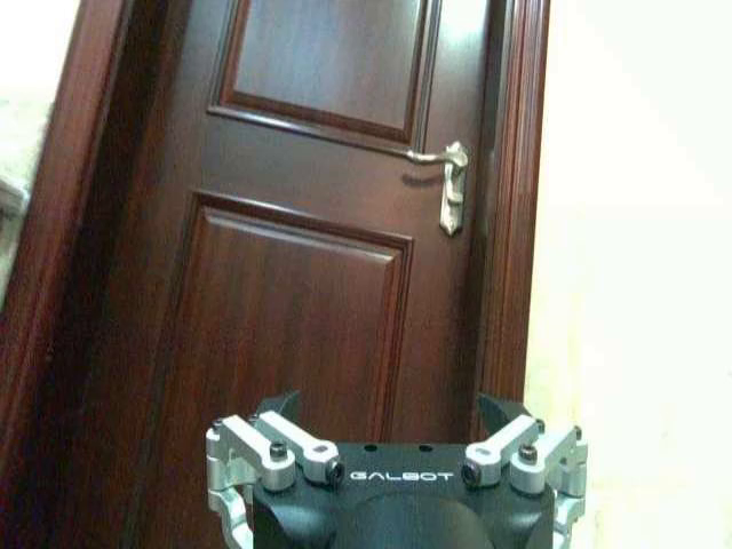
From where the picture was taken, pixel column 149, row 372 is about 68.3 centimeters away.
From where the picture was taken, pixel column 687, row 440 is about 60.2 centimeters away.
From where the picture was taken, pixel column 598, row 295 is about 63.3 centimeters away.
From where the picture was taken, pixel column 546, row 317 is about 62.5 centimeters away.
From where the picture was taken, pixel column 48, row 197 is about 59.8 centimeters away.
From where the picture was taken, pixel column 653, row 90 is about 69.5 centimeters away.
